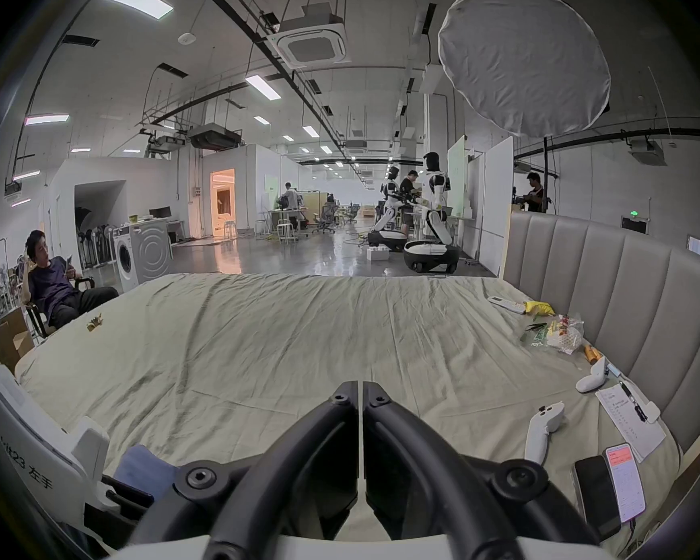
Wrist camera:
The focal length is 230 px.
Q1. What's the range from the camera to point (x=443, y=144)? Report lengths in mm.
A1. 4885 millimeters

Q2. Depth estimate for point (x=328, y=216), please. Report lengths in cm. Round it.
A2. 650 centimeters

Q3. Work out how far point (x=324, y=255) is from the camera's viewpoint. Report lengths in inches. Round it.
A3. 155 inches

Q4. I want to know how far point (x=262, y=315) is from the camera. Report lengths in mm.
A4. 660 millimeters

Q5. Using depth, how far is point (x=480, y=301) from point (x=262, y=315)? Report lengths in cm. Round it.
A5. 74 centimeters

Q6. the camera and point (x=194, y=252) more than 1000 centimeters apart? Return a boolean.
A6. false

